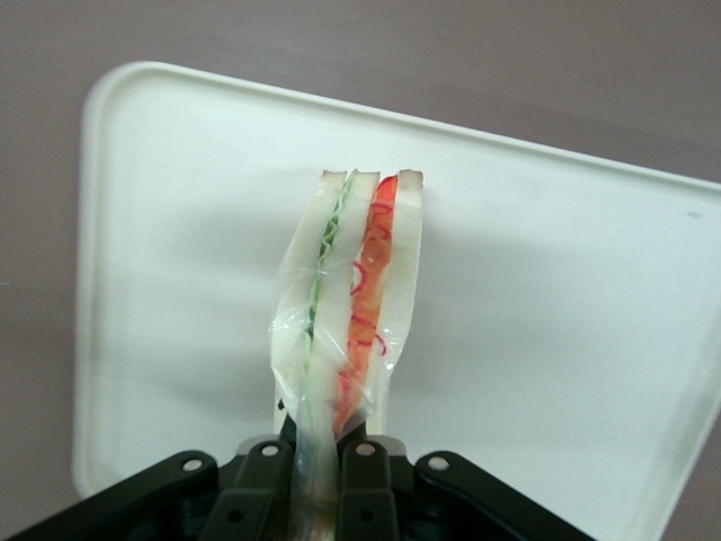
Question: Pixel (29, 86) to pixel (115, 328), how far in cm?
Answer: 12.9 cm

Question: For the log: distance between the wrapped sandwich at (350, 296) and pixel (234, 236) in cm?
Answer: 12.4 cm

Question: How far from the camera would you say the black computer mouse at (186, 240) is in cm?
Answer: no black computer mouse in this image

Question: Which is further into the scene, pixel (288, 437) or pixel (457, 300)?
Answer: pixel (457, 300)

